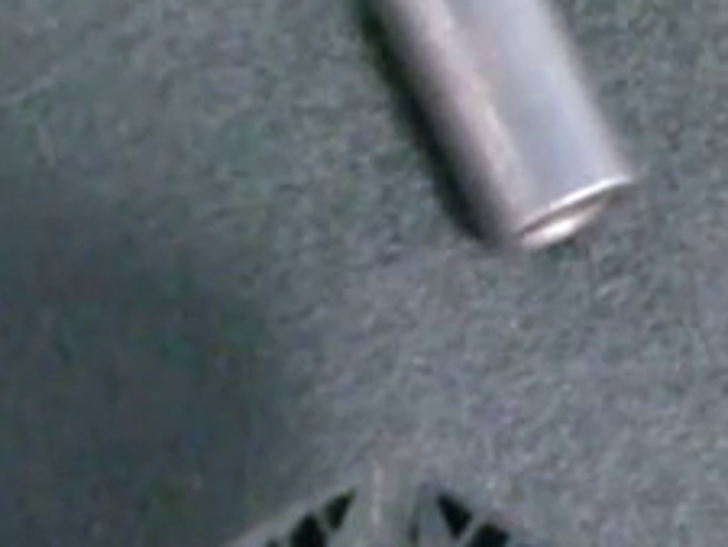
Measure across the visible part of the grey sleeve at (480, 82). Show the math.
Real size ≈ 1.6 cm
Edges: (422, 112), (570, 38)
Size in pixels = √((570 - 422)² + (112 - 38)²) = 165 px
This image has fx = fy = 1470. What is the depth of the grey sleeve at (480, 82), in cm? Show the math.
Distance from the camera = focal length × real size / size in pixels = 1470 × 1.6 / 165 = 14.3 cm
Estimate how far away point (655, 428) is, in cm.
15.3
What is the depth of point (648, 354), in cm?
15.5
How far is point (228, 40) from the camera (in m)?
0.153
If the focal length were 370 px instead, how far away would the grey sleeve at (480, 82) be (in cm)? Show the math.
Distance from the camera = focal length × real size / size in pixels = 370 × 1.6 / 165 = 3.6 cm
